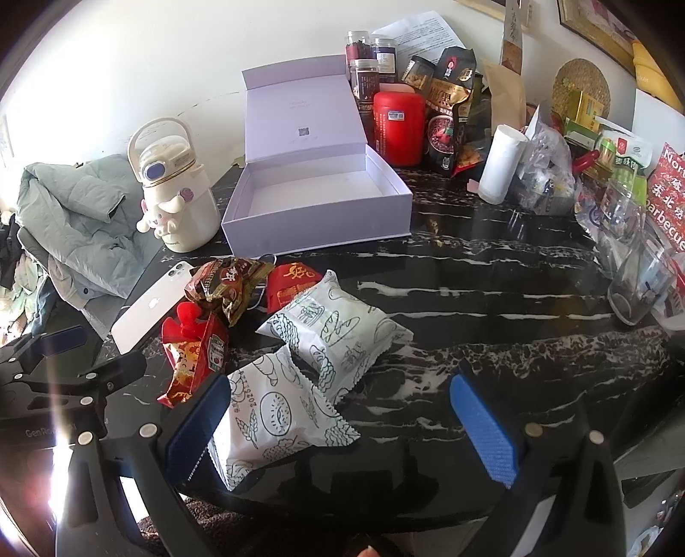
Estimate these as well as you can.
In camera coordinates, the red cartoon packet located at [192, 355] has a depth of 199 mm.
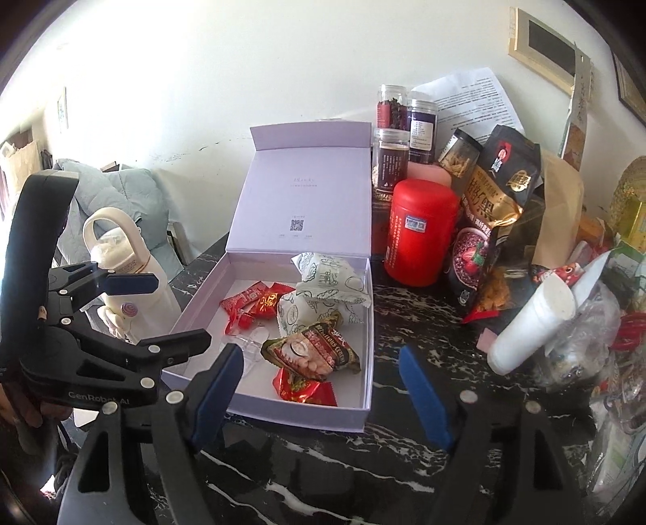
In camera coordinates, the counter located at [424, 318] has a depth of 333 mm.
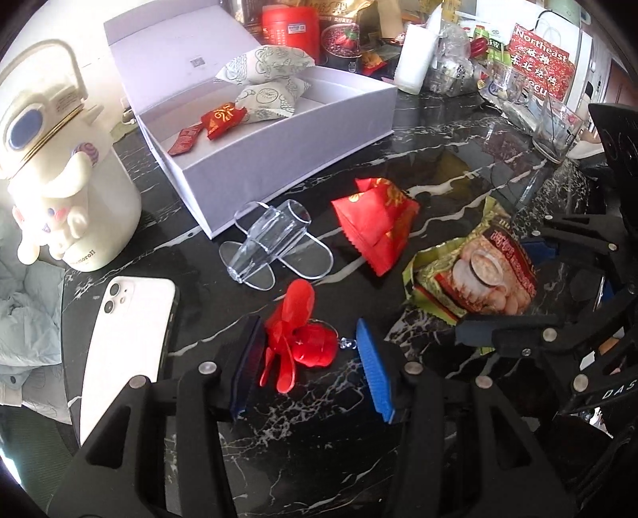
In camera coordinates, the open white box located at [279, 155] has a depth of 165 mm.
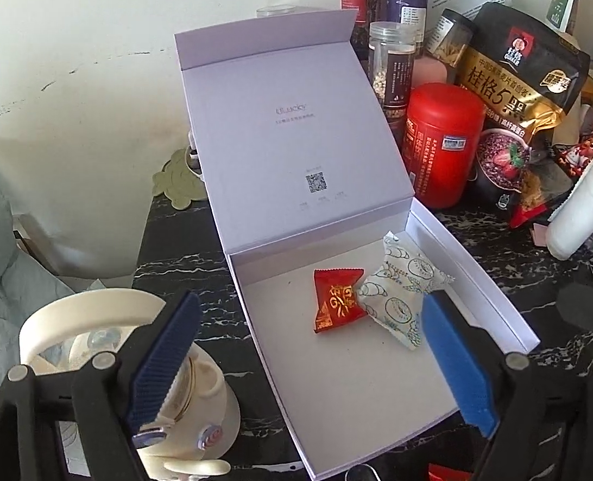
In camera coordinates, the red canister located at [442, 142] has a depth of 358 mm.
